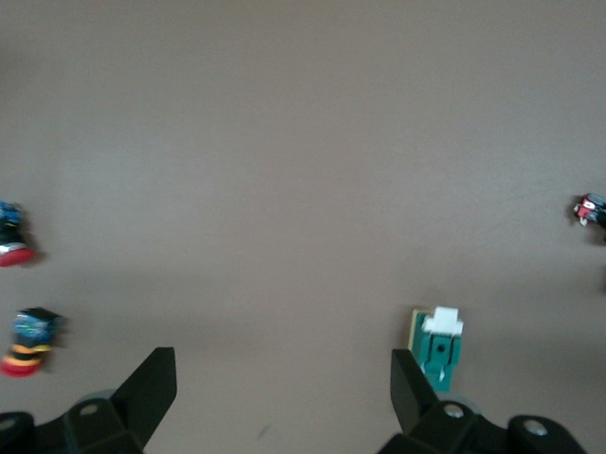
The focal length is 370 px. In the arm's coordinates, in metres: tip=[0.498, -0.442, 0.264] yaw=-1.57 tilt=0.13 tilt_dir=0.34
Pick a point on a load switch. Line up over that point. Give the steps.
Load switch: at (437, 345)
Going straight down, the gripper lands at: (308, 291)
Error right in the picture ≈ 0.137 m
Error up in the picture ≈ -0.054 m
Picture right, in the arm's axes = (cos(yaw), sin(yaw)) = (cos(-1.57), sin(-1.57)) = (0.001, -1.000)
Picture up, in the arm's axes = (-sin(yaw), cos(yaw)) = (1.000, 0.001)
Move = error right * picture right + error up * picture up = 0.137 * (0.001, -1.000) + (-0.054) * (1.000, 0.001) = (-0.054, -0.137) m
New position = tip + move = (0.498, -0.442) + (-0.054, -0.137) = (0.444, -0.579) m
Distance to move = sqrt((-0.054)^2 + (-0.137)^2) = 0.147 m
Lined up before the move (within 0.02 m)? 0.147 >= 0.02, so no
